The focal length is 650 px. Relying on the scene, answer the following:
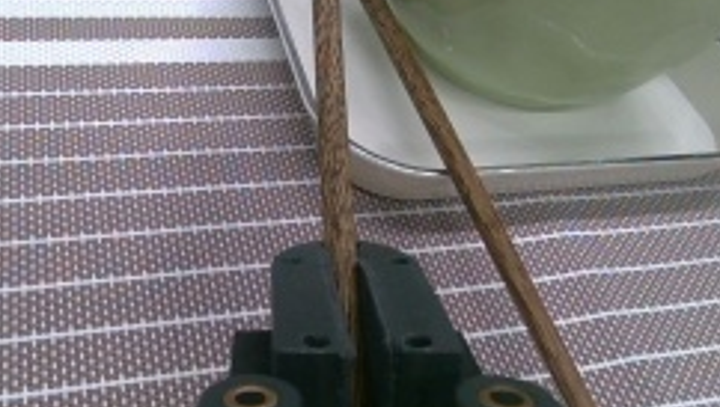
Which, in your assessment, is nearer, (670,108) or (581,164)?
(581,164)

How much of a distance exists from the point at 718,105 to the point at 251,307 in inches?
6.83

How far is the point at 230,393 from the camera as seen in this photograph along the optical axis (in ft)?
0.23

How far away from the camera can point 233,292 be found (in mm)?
148

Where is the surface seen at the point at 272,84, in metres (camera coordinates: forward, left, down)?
(0.197, 0.027, -0.036)

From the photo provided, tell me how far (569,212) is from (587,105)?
0.155 feet

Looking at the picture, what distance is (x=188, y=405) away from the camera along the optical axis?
12.8 centimetres

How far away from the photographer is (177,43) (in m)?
0.20

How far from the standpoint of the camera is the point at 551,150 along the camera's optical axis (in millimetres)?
205

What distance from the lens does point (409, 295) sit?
91 millimetres

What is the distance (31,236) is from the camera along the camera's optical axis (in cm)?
14.3

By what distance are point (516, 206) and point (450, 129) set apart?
0.04 m

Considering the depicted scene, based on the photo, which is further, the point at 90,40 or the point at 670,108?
the point at 670,108

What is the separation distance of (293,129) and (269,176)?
0.80 inches

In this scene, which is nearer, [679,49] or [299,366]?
[299,366]

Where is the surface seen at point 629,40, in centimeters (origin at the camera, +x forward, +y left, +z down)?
(17.6, -6.6, -4.0)

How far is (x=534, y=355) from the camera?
0.519 ft

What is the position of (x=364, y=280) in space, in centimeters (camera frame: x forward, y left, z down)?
(9.7, 0.0, 1.2)

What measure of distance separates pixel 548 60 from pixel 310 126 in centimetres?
6.7

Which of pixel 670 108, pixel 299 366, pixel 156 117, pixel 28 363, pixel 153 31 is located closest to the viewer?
pixel 299 366

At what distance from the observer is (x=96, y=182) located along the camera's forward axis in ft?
0.52

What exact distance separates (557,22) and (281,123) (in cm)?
7.6

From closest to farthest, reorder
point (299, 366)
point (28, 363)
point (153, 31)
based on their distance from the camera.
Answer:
1. point (299, 366)
2. point (28, 363)
3. point (153, 31)
